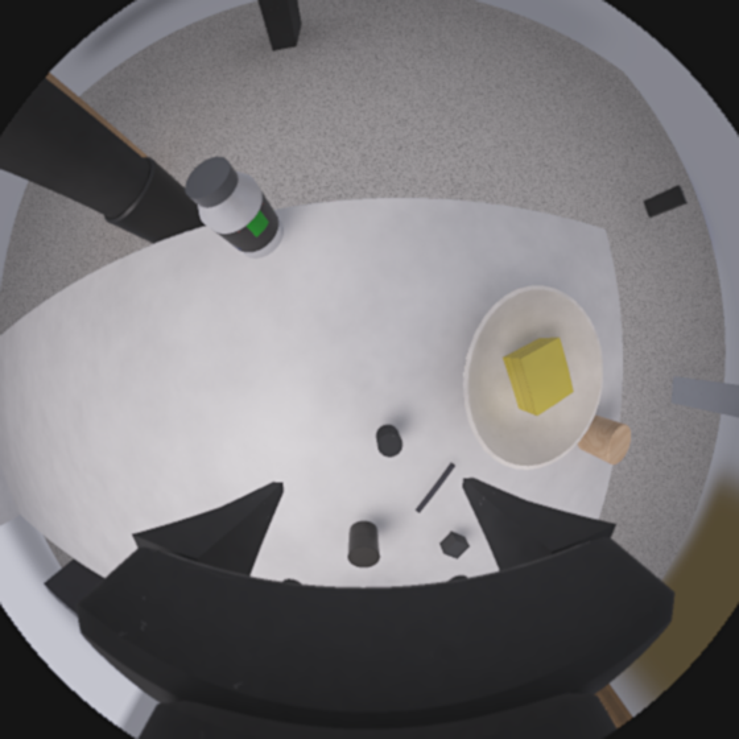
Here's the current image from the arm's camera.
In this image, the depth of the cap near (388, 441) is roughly 190 mm.
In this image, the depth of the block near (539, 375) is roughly 180 mm.
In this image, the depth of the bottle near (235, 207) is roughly 128 mm.
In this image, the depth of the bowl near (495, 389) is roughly 212 mm.
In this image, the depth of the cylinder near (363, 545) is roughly 185 mm.
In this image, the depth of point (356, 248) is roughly 204 mm.
